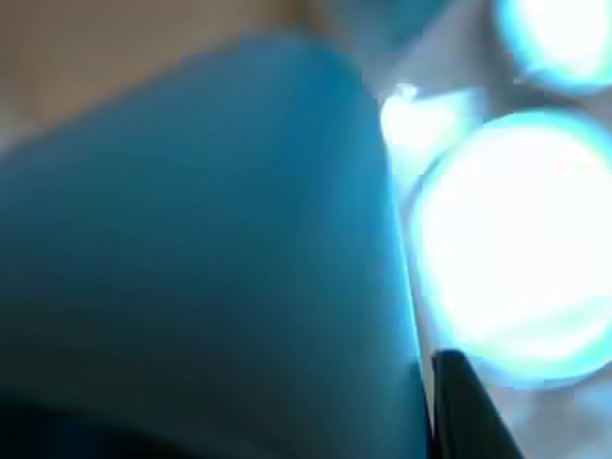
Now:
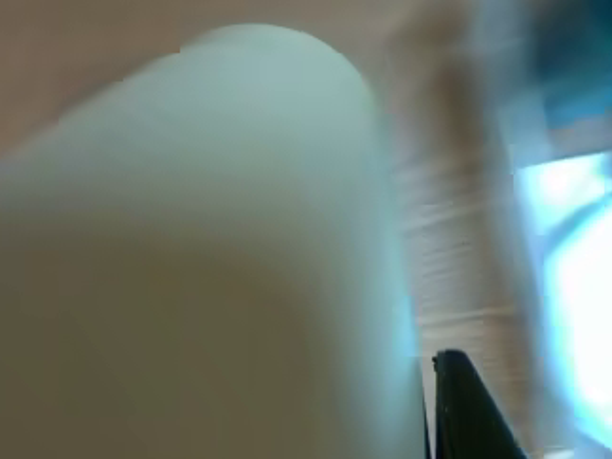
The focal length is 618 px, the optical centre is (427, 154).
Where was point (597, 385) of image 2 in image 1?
[477, 313]
